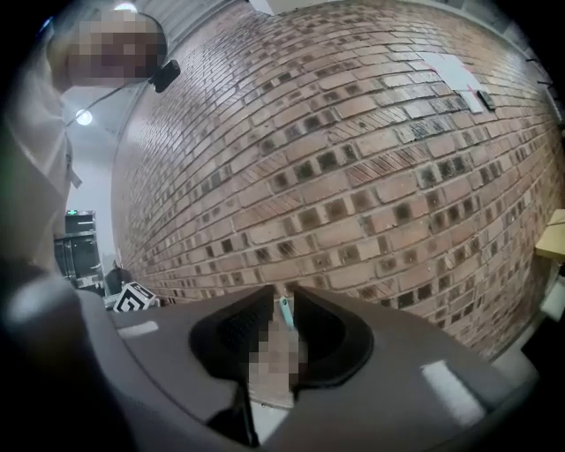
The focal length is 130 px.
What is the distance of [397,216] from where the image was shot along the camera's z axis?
263mm

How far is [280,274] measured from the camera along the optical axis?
38.0cm

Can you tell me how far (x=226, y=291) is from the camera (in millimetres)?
467

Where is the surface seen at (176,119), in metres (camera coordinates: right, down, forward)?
(-0.673, -0.643, 0.575)

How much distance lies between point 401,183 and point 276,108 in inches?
16.63

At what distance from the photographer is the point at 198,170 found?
1.605ft

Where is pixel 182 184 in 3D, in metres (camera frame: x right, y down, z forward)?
(-0.484, -0.177, 0.539)

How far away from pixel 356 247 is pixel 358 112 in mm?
364

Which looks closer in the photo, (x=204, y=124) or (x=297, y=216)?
(x=297, y=216)

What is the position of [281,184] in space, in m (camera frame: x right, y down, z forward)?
(-0.005, -0.105, 0.363)

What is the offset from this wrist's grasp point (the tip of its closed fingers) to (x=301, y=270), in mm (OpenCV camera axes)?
(58, 84, 250)

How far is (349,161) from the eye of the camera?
11.68 inches

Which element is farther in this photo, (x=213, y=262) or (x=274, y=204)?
(x=213, y=262)

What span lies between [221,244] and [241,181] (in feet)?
0.786

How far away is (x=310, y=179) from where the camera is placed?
33.4cm

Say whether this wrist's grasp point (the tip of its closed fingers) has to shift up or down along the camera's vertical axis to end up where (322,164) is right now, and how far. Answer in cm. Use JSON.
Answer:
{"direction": "up", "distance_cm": 20.0}

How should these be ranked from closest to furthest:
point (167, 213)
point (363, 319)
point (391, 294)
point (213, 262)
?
point (363, 319), point (391, 294), point (213, 262), point (167, 213)

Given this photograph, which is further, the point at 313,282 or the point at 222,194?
the point at 222,194

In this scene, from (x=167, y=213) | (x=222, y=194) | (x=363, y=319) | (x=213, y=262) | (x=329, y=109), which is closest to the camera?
(x=363, y=319)

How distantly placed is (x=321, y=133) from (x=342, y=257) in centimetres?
33.2

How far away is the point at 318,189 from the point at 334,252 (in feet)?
0.544

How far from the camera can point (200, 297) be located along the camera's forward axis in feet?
1.766

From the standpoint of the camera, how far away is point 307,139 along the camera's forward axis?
1.078 feet

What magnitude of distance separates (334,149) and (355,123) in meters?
0.100

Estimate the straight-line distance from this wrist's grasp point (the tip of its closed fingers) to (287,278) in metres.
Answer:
0.291

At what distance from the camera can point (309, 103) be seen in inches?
12.45

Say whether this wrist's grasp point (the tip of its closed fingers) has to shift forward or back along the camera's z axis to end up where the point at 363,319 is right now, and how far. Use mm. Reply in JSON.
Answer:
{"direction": "back", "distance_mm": 56}
